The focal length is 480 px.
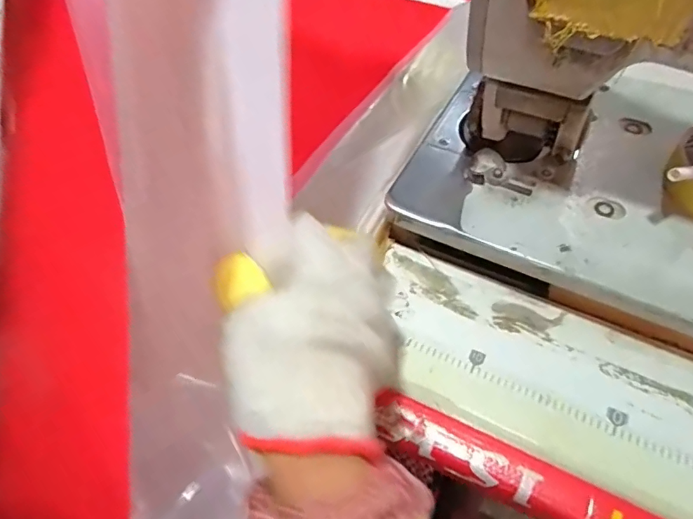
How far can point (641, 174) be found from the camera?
0.361m

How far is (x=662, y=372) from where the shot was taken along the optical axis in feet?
1.056

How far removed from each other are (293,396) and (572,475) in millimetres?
206

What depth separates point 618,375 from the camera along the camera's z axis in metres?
0.325

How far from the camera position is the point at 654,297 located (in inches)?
11.73

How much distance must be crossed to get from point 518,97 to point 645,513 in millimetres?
278

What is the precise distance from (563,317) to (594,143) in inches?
5.99

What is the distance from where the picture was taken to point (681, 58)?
0.775 ft

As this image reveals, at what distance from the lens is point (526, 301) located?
367mm

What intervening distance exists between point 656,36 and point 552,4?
0.056 meters

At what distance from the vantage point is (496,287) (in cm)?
37.7

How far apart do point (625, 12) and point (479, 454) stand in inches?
10.56

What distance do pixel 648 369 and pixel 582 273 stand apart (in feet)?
0.288

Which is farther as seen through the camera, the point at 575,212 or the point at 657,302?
the point at 575,212

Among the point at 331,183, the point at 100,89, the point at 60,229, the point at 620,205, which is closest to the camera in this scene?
the point at 100,89

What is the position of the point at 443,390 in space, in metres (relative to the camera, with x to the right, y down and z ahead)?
(0.069, 0.093, 0.334)

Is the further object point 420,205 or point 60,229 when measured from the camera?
point 420,205

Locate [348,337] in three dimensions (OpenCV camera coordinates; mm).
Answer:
(1, 34, 207)

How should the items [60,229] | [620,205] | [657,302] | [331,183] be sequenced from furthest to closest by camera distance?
[331,183] > [620,205] > [657,302] > [60,229]

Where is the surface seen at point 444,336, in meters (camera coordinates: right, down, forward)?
(0.076, 0.059, 0.359)

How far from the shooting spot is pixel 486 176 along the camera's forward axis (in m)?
0.371

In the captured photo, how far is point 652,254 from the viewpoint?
1.035ft

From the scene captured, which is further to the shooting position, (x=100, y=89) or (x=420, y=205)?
(x=420, y=205)
